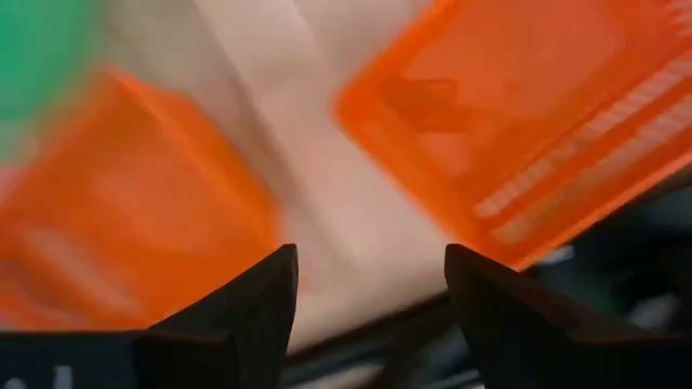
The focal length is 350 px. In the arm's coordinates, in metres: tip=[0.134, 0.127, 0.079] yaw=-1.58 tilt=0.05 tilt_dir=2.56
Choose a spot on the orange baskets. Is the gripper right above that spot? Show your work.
Orange baskets: pixel (519, 120)
Going straight down, the gripper lands at: (365, 162)
Gap right in the image ≈ 0.081 m
Gap up in the image ≈ 0.025 m
Image right, in the arm's axes = (cos(yaw), sin(yaw)) = (cos(-1.58), sin(-1.58)) = (-0.009, -1.000)
Image up, in the arm's axes = (-sin(yaw), cos(yaw)) = (1.000, -0.009)
Move = gap right * image right + gap up * image up = 0.081 * (-0.009, -1.000) + 0.025 * (1.000, -0.009) = (0.024, -0.081) m
Target = tip + move = (0.134, 0.127) + (0.024, -0.081) = (0.158, 0.046) m
Length of the move = sqrt(0.024^2 + (-0.081)^2) = 0.084 m
Lined up (within 0.02 m)? 0.084 >= 0.02, so no
